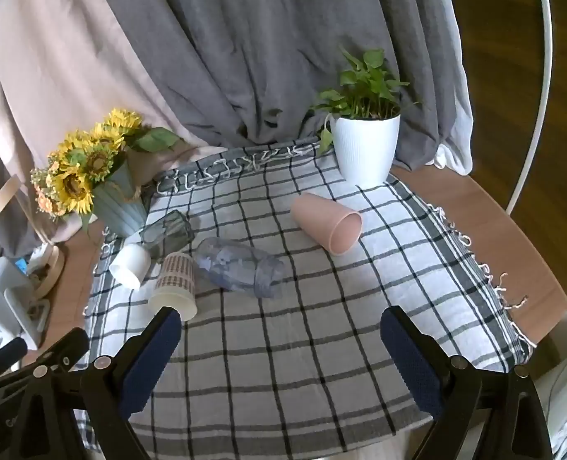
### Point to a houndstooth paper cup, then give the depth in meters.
I don't see any houndstooth paper cup in this image.

### is the white cup seen at [130, 265] behind pixel [363, 328] depth-wise
Return a boolean.
True

### Point to a pink cup, then give the depth in meters.
[328, 222], 0.367 metres

